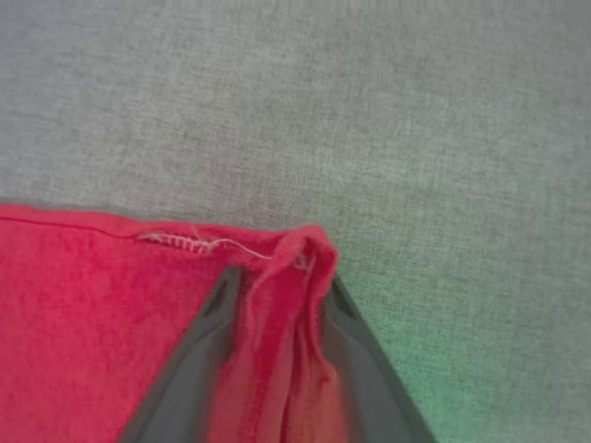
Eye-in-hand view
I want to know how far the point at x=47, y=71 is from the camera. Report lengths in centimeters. Around 10.9 cm.
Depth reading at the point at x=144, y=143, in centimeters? Around 10.7 cm.
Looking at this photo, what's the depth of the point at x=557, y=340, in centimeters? Around 11.0 cm.
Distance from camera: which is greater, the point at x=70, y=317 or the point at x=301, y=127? The point at x=301, y=127.
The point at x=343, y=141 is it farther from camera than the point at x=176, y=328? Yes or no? Yes.
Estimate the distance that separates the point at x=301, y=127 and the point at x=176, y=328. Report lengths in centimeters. Around 8.1 cm.
